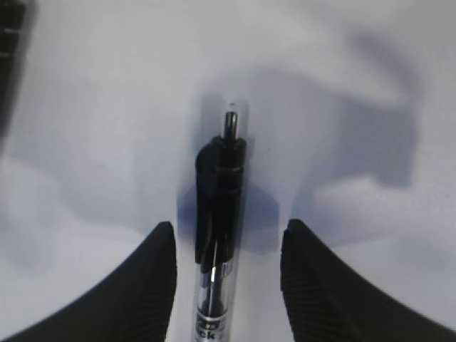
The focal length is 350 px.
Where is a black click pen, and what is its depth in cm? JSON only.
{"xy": [221, 159], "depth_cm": 10.9}
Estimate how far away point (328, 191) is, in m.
0.12
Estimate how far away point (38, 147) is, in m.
0.12
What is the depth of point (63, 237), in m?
0.14
